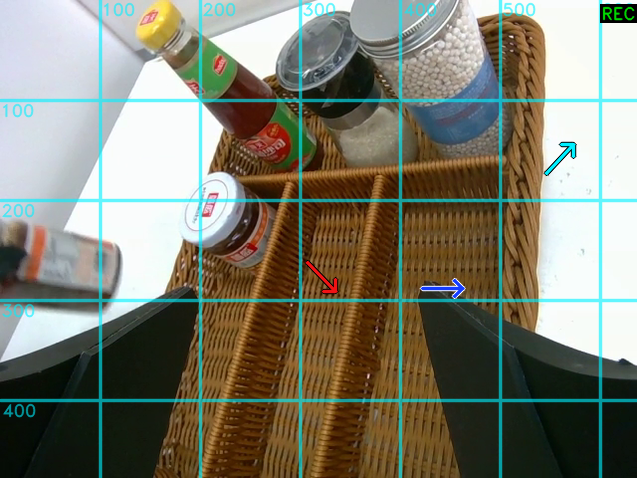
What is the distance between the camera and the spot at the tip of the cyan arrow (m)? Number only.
0.283

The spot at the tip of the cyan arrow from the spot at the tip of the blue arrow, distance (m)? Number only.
0.134

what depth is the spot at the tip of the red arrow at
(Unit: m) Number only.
0.325

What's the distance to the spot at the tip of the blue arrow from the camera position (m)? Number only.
0.275

